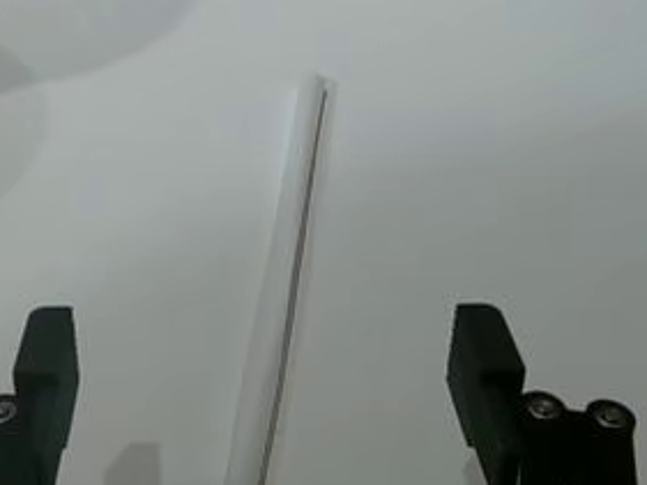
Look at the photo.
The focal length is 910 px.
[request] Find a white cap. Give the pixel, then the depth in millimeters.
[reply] White cap not visible.
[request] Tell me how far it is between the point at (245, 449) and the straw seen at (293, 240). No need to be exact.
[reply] About 64 millimeters.
